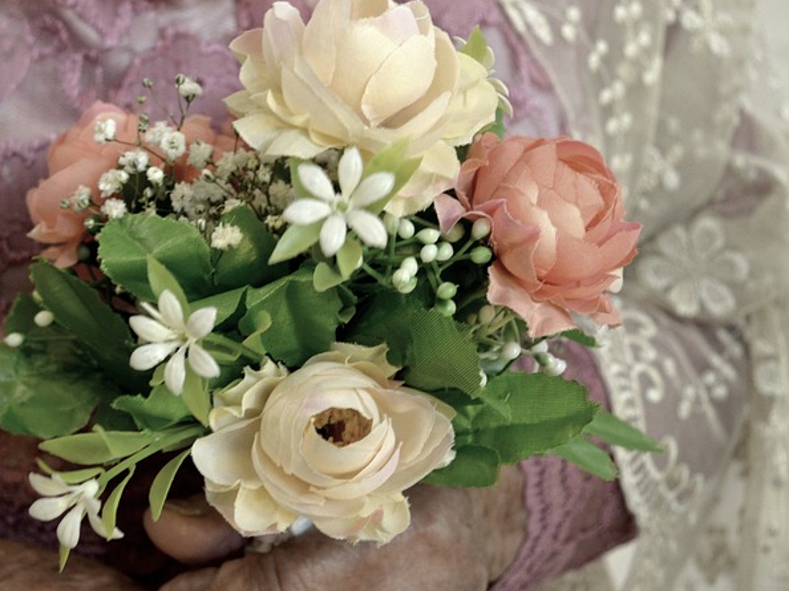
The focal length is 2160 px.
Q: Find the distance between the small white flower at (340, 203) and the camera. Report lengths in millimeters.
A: about 539 mm
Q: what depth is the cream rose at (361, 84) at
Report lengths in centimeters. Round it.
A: about 54 cm
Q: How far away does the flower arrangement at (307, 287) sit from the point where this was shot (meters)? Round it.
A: about 0.56 m
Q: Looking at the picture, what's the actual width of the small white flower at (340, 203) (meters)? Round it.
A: about 0.03 m
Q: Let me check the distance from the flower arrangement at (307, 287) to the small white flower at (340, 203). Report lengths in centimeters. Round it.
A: about 3 cm
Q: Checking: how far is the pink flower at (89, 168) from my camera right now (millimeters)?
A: about 624 mm
